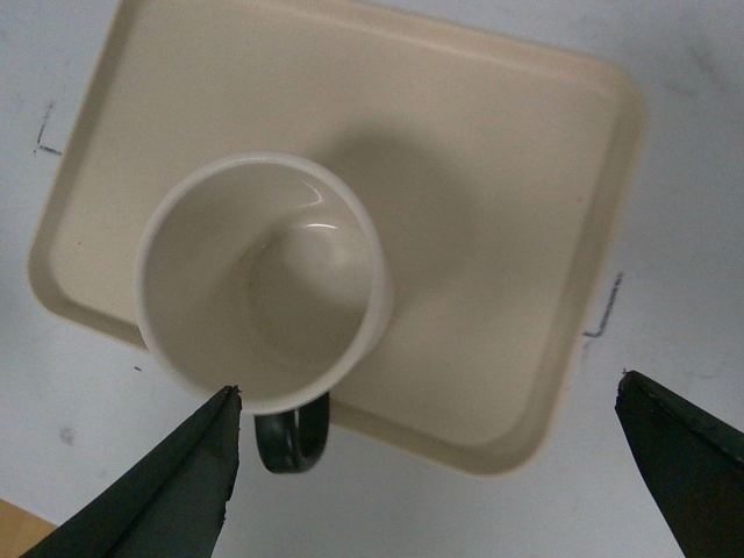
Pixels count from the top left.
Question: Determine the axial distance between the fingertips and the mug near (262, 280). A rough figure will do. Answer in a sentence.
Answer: To be level with the mug near (262, 280), the gripper must still advance 15 centimetres.

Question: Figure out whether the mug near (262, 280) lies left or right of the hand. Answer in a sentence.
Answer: In the photo, the mug near (262, 280) is found to the left of the gripper.

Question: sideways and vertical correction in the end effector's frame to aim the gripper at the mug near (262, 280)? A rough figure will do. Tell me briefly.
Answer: You'd move 7 centimetres left and 6 centimetres down.

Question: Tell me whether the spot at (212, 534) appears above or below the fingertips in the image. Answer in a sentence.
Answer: The spot at (212, 534) appears below the fingertips in the image.

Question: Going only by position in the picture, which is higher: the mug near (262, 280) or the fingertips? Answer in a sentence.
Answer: The mug near (262, 280) is higher in the picture.

